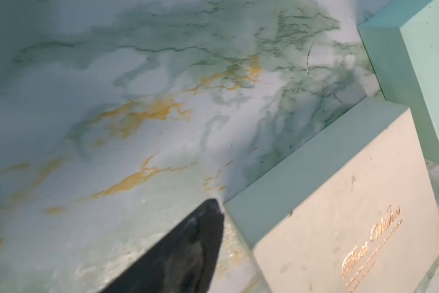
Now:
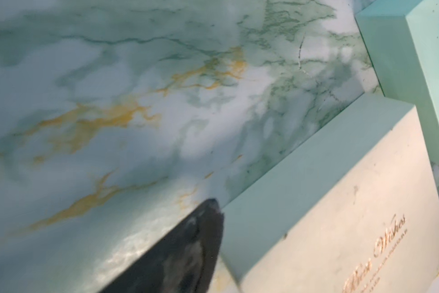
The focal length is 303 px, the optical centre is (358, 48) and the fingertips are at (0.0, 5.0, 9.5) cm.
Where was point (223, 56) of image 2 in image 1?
[242, 62]
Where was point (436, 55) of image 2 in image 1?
[429, 62]
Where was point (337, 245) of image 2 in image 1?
[336, 227]
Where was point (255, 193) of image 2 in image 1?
[268, 180]
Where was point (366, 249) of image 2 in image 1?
[362, 234]
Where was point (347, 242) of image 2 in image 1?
[345, 225]
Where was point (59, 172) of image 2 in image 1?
[114, 153]
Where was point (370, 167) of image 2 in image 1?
[366, 161]
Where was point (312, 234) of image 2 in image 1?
[313, 215]
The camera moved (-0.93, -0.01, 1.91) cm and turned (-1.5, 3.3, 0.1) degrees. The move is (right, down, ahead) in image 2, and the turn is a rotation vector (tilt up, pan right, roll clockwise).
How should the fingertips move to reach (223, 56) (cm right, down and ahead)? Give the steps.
In image 1: (242, 62)
Lens distortion: small
Without the rotation = (242, 62) rotated by (1.5, -3.3, -0.1) degrees = (222, 55)
Shift in x = 222 - 223 = -1 px, too small to triangulate
Depth ≈ 11.8 cm
Right of the camera = (x - centre x) * depth / focal length = (223 - 358) * 11.8 / 303 = -5.3 cm
Down from the camera = (y - centre y) * depth / focal length = (56 - 48) * 11.8 / 303 = 0.3 cm
Offset = (right, down, depth) - fingertips = (-5.3, 0.3, 11.8) - (0.0, 5.0, 9.5) = (-5.3, -4.7, 2.3) cm
Between the fingers? no
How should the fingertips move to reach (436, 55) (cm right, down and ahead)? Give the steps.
In image 1: (429, 62)
Lens distortion: small
Without the rotation = (429, 62) rotated by (1.5, -3.3, -0.1) degrees = (411, 54)
Shift in x = 411 - 436 = -25 px
Pixels from centre = 411 - 358 = 53 px
Depth = (focal length * move right - pixels from centre * move ahead) / shift = (303 * (-0.93) - 53 * 1.91) / (-25) = (-281.79 - 101.23) / (-25) = -383.02 / (-25) = 15.3 cm
Right of the camera = (x - centre x) * depth / focal length = (436 - 358) * 15.3 / 303 = 3.9 cm
Down from the camera = (y - centre y) * depth / focal length = (55 - 48) * 15.3 / 303 = 0.4 cm
Offset = (right, down, depth) - fingertips = (3.9, 0.4, 15.3) - (0.0, 5.0, 9.5) = (3.9, -4.6, 5.8) cm
Between the fingers? no
